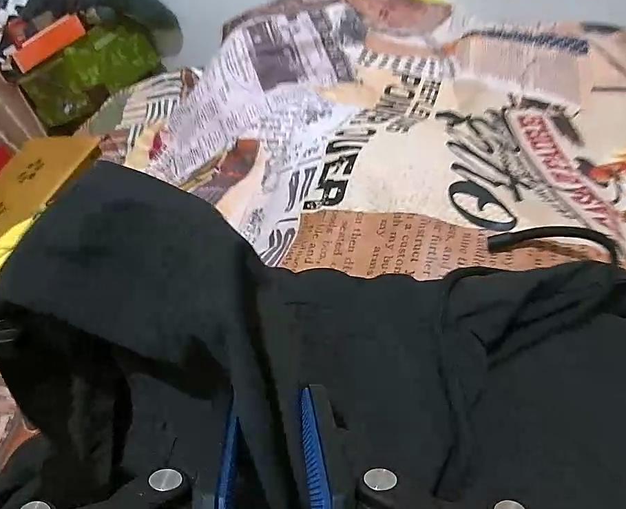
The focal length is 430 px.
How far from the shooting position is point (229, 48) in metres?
0.611

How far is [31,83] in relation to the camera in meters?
1.337

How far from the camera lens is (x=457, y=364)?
0.689 ft

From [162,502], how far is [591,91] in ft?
2.113

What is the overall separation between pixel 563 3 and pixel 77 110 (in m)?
1.753

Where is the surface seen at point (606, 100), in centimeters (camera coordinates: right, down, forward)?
(40.8, -21.9, 45.8)

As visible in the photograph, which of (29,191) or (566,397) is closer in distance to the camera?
(566,397)

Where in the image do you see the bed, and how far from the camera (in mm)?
(518, 128), 463 mm

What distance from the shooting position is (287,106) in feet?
1.772

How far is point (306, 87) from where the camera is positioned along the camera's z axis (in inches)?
21.69

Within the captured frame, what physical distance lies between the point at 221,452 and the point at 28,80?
1819 millimetres

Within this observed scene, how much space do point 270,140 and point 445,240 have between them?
31.0 centimetres

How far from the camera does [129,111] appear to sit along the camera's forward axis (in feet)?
3.367

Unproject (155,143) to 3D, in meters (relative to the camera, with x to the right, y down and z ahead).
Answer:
(-0.257, -0.189, 0.658)

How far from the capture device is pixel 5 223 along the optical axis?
679mm

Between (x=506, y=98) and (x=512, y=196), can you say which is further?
(x=506, y=98)

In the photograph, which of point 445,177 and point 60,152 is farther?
point 60,152

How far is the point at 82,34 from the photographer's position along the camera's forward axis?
121.5 cm

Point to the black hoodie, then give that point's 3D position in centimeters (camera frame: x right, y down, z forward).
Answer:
[518, 361], at (11.5, 5.6, 21.1)
